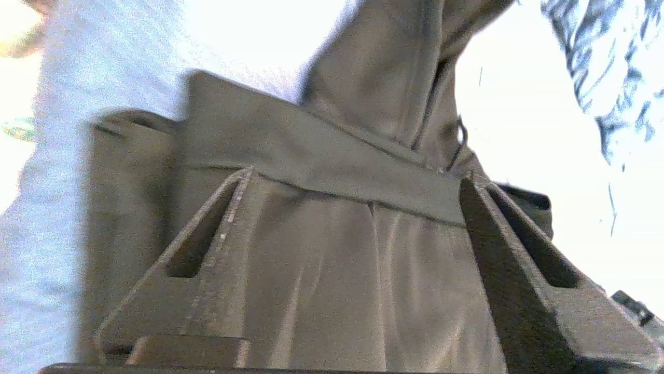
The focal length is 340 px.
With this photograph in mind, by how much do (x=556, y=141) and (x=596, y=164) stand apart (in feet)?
0.792

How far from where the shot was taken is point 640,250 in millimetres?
1004

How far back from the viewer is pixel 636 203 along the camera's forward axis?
3.398 feet

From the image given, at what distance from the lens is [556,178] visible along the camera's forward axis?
743 mm

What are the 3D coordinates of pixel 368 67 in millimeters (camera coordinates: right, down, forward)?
(37, -125, 337)

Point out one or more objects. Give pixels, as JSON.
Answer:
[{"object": "ribbed band", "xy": [321, 156]}]

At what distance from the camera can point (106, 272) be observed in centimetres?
20.5

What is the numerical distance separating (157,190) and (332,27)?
21.8 cm

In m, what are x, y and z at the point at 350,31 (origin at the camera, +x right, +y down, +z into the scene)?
(0.019, -0.157, 0.328)

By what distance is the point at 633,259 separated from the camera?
97.5 centimetres

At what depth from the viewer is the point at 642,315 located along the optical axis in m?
0.346

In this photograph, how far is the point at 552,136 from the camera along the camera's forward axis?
741mm

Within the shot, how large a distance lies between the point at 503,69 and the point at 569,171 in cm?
34.3

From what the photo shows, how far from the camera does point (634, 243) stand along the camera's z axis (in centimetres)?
99.4
